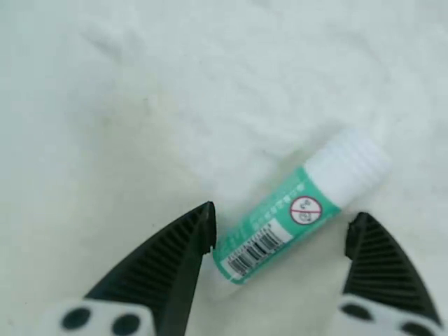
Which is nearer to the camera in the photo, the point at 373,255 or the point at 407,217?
the point at 373,255

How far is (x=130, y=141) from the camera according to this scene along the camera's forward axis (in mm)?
150

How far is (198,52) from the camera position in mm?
132

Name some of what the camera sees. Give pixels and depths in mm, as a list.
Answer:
- green glue stick (308, 203): 124 mm

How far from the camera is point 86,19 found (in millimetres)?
141

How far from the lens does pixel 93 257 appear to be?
173mm

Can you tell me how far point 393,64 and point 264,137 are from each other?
55mm

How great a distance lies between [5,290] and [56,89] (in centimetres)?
13.4

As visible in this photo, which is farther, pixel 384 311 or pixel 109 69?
pixel 109 69

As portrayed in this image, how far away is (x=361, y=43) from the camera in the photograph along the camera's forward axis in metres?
0.117

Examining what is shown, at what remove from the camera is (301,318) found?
0.150 metres

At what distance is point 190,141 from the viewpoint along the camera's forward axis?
0.466 ft

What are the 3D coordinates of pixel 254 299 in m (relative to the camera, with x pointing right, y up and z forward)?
(0.011, -0.064, 0.155)

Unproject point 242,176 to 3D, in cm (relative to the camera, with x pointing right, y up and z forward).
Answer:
(0.5, -0.3, 14.0)

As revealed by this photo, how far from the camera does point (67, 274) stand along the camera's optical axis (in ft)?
0.594

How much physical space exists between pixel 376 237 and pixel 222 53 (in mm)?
90
